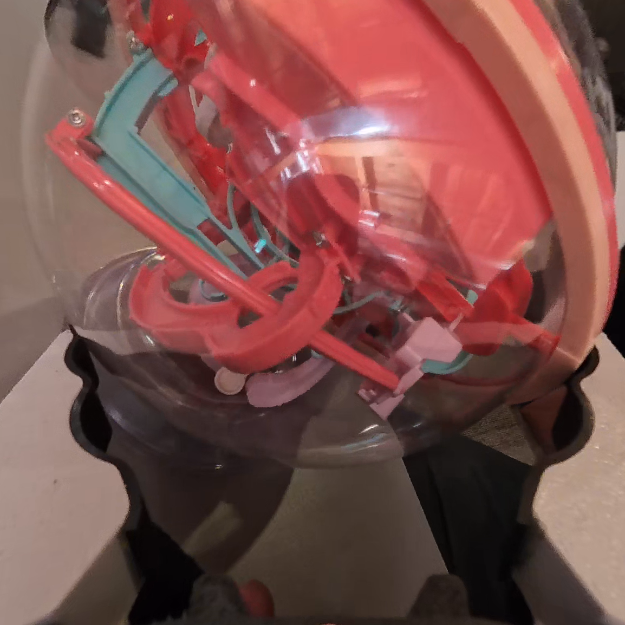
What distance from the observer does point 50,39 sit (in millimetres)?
94

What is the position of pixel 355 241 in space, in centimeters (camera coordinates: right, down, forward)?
(0.7, -1.1, 7.5)

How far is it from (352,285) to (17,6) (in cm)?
28.7

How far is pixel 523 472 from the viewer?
434mm

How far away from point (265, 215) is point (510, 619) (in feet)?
0.88

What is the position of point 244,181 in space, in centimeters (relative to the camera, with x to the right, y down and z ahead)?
(-1.2, -2.2, 7.9)

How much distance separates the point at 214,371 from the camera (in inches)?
3.77

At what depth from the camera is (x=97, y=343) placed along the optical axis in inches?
4.18

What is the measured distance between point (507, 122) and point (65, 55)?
8.1cm

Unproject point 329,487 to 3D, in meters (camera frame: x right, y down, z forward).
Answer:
(0.008, 0.082, 0.196)

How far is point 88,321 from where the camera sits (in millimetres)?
104

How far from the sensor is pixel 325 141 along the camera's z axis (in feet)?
0.24

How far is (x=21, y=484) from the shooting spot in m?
0.07

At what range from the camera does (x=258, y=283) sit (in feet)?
0.28

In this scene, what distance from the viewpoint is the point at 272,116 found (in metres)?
0.07

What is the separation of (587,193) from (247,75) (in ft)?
0.19
